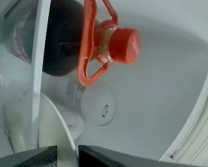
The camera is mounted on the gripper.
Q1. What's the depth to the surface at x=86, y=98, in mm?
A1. 312 millimeters

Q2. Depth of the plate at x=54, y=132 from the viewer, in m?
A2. 0.095 meters

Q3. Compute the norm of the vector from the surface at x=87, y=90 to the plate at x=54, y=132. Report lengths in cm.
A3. 21.8 centimeters

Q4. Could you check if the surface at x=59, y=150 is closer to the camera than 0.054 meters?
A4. No

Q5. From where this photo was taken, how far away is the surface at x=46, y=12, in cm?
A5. 7.0 centimeters

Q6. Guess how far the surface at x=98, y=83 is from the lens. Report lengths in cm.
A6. 29.9 centimeters

